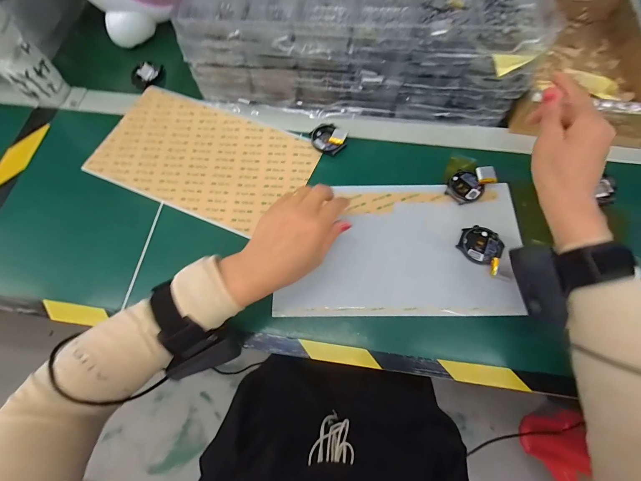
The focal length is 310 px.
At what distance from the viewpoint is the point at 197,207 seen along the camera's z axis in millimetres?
410

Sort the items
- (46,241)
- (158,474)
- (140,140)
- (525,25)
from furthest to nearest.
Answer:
(158,474), (46,241), (140,140), (525,25)

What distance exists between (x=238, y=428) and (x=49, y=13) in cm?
69.6

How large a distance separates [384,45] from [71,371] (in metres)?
0.452

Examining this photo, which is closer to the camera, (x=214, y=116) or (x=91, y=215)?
(x=214, y=116)

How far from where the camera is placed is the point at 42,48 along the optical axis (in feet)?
1.603

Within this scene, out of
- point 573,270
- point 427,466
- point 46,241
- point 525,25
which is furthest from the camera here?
point 46,241

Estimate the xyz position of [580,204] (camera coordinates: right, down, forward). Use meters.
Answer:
(0.229, -0.032, 0.275)

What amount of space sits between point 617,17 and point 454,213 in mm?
445

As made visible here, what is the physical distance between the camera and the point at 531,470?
0.881m

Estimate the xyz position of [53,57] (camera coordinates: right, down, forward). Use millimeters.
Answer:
(-430, -295, 501)

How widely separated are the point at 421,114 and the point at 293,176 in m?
0.205

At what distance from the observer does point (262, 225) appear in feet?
1.041

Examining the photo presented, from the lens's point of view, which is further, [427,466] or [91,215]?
[91,215]

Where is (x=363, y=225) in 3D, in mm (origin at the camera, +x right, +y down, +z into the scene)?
(55, -19, 398)

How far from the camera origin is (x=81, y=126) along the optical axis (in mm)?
488

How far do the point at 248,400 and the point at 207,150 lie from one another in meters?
0.373

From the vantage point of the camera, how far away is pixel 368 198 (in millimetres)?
405

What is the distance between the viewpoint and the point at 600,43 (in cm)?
48.3

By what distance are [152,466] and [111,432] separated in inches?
7.06

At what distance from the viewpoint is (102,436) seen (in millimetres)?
975

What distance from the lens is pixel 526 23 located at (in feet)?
1.148
